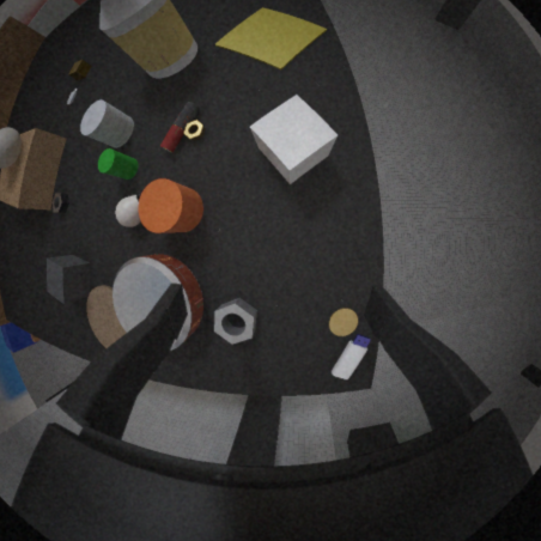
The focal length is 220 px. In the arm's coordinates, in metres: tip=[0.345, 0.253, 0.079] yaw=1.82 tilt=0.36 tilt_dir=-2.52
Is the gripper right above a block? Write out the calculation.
Block: pixel (293, 138)
Where the gripper would land: (284, 276)
Error right in the picture ≈ 0.006 m
Error up in the picture ≈ 0.097 m
Picture right, in the arm's axes = (cos(yaw), sin(yaw)) = (cos(1.82), sin(1.82)) = (-0.247, 0.969)
Picture up, in the arm's axes = (-sin(yaw), cos(yaw)) = (-0.969, -0.247)
Move = error right × picture right + error up × picture up = 0.006 × (-0.247, 0.969) + 0.097 × (-0.969, -0.247) = (-0.095, -0.018) m
New position = tip + move = (0.345, 0.253) + (-0.095, -0.018) = (0.250, 0.235) m
Distance to move = √((-0.095)² + (-0.018)²) = 0.097 m
Lined up (within 0.02 m)? 0.097 ≥ 0.02, so no
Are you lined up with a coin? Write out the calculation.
Coin: pixel (342, 322)
Where the gripper would land: (284, 276)
Error right in the picture ≈ 0.052 m
Error up in the picture ≈ -0.039 m
Picture right, in the arm's axes = (cos(yaw), sin(yaw)) = (cos(1.82), sin(1.82)) = (-0.247, 0.969)
Picture up, in the arm's axes = (-sin(yaw), cos(yaw)) = (-0.969, -0.247)
Move = error right × picture right + error up × picture up = 0.052 × (-0.247, 0.969) + (-0.039) × (-0.969, -0.247) = (0.025, 0.060) m
New position = tip + move = (0.345, 0.253) + (0.025, 0.060) = (0.370, 0.313) m
Distance to move = √(0.025² + 0.060²) = 0.065 m
Lined up (within 0.02 m)? 0.065 ≥ 0.02, so no
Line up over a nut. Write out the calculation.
Nut: pixel (229, 328)
Where the gripper would land: (284, 276)
Error right in the picture ≈ -0.045 m
Error up in the picture ≈ -0.047 m
Picture right, in the arm's axes = (cos(yaw), sin(yaw)) = (cos(1.82), sin(1.82)) = (-0.247, 0.969)
Picture up, in the arm's axes = (-sin(yaw), cos(yaw)) = (-0.969, -0.247)
Move = error right × picture right + error up × picture up = -0.045 × (-0.247, 0.969) + (-0.047) × (-0.969, -0.247) = (0.057, -0.032) m
New position = tip + move = (0.345, 0.253) + (0.057, -0.032) = (0.402, 0.221) m
Distance to move = √(0.057² + (-0.032)²) = 0.065 m
Lined up before the move (within 0.02 m)? 0.065 ≥ 0.02, so no
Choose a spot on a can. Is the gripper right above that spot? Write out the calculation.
Can: pixel (150, 285)
Where the gripper would land: (284, 276)
Error right in the picture ≈ -0.103 m
Error up in the picture ≈ -0.007 m
Picture right, in the arm's axes = (cos(yaw), sin(yaw)) = (cos(1.82), sin(1.82)) = (-0.247, 0.969)
Picture up, in the arm's axes = (-sin(yaw), cos(yaw)) = (-0.969, -0.247)
Move = error right × picture right + error up × picture up = -0.103 × (-0.247, 0.969) + (-0.007) × (-0.969, -0.247) = (0.032, -0.098) m
New position = tip + move = (0.345, 0.253) + (0.032, -0.098) = (0.377, 0.155) m
Distance to move = √(0.032² + (-0.098)²) = 0.103 m
Lined up (within 0.02 m)? 0.103 ≥ 0.02, so no
